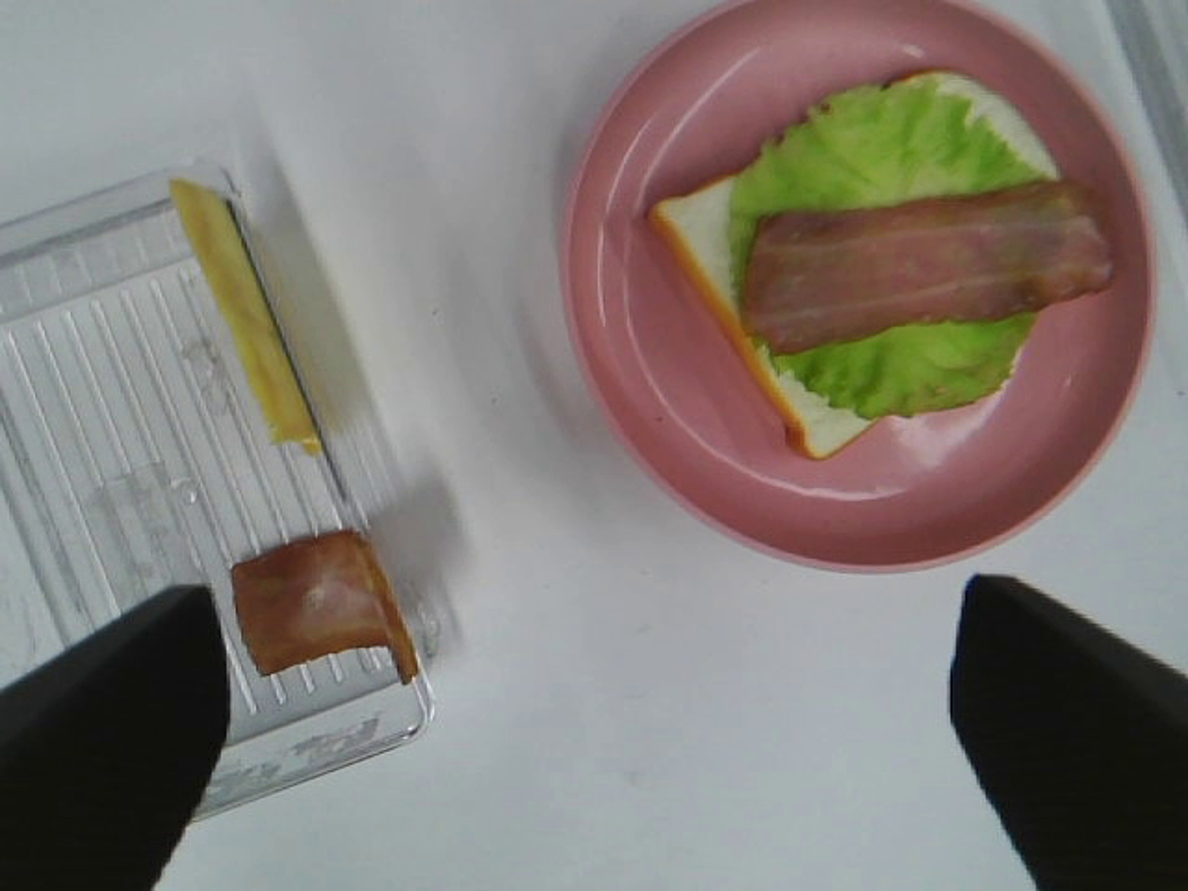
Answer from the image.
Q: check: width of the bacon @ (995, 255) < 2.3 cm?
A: No.
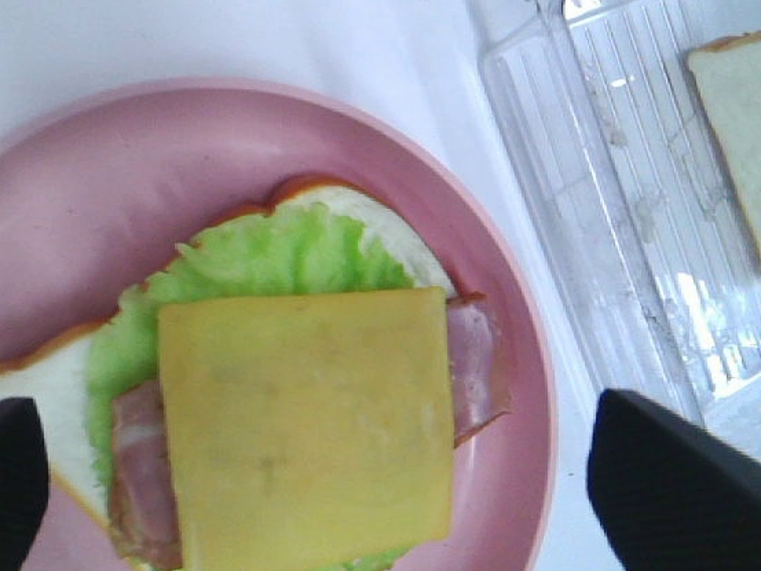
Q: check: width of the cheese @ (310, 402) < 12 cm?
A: Yes.
